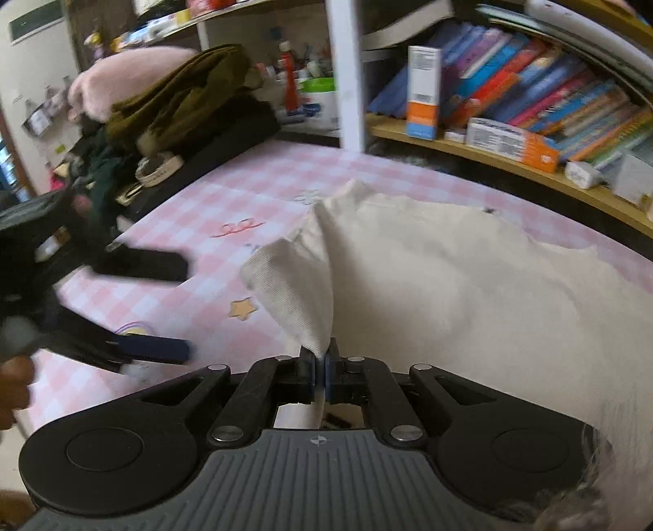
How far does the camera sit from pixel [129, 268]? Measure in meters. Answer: 0.157m
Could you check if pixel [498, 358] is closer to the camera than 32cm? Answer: yes
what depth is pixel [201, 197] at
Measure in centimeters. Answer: 35.1cm
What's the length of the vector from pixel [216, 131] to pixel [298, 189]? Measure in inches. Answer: 7.8in
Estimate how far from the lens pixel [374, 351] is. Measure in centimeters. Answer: 18.3cm
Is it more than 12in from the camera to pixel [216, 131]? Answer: yes
